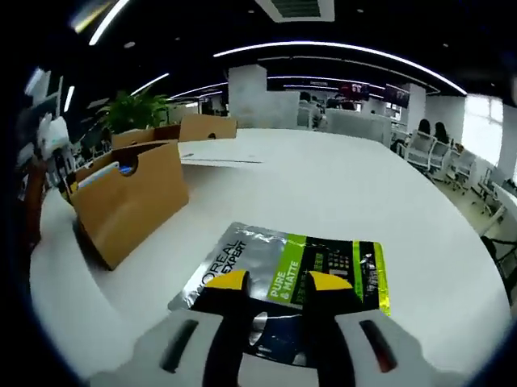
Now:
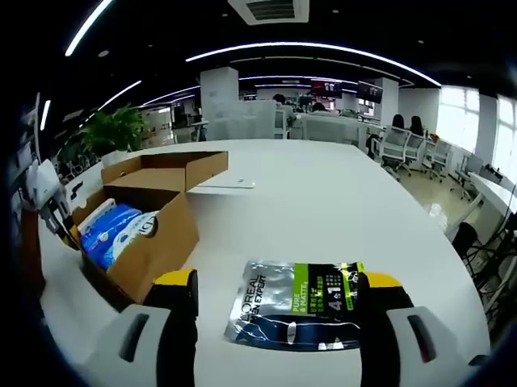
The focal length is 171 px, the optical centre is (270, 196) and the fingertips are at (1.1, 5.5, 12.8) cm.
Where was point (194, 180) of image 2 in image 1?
[191, 136]
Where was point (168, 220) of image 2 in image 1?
[151, 164]
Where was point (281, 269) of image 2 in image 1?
[269, 239]
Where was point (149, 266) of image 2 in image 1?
[119, 206]
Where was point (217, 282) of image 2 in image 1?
[189, 245]
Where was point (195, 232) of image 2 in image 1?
[184, 191]
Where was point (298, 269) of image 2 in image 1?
[292, 241]
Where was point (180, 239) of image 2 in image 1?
[165, 192]
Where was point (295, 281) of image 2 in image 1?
[283, 256]
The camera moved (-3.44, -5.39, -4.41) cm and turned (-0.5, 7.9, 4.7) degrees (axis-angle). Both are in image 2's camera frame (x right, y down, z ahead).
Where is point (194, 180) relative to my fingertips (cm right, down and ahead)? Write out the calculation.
Same point in image 1: (191, 136)
Lens distortion: too large to triangulate
Estimated depth ≈ 23.1 cm
Right of the camera ≈ -11.2 cm
Down from the camera ≈ -2.4 cm
Offset = (right, down, depth) - fingertips = (-11.2, -2.4, 23.1) - (1.1, 5.5, 12.8) = (-12.3, -7.9, 10.3) cm
Is that point where the fingertips would close? no
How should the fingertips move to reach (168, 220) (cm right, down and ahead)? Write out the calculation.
Same point in image 1: (151, 164)
Lens distortion: too large to triangulate
Estimated depth ≈ 18.0 cm
Right of the camera ≈ -12.5 cm
Down from the camera ≈ 2.9 cm
Offset = (right, down, depth) - fingertips = (-12.5, 2.9, 18.0) - (1.1, 5.5, 12.8) = (-13.6, -2.6, 5.2) cm
Is that point where the fingertips would close? no
